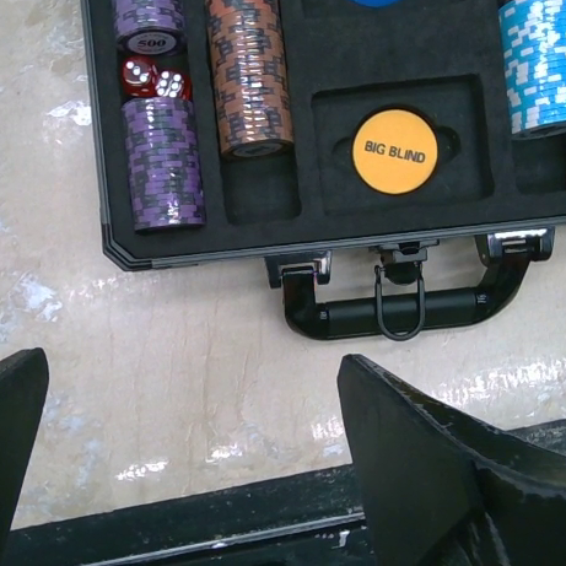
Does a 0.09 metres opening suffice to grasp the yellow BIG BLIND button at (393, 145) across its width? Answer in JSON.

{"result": true}

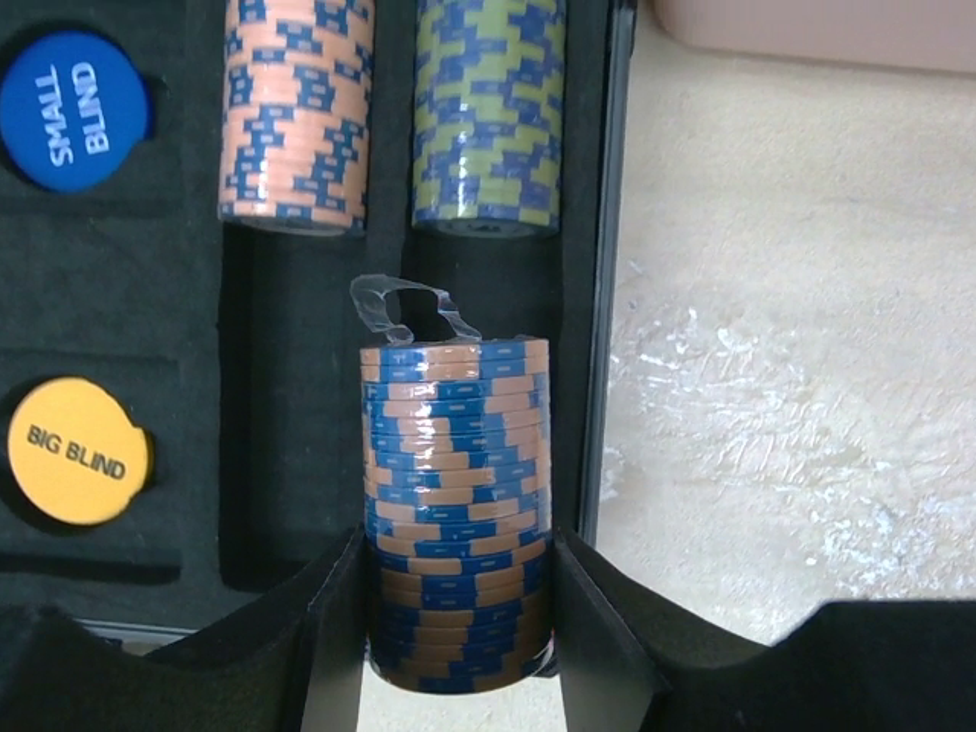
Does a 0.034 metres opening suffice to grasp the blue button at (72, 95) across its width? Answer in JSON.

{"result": false}

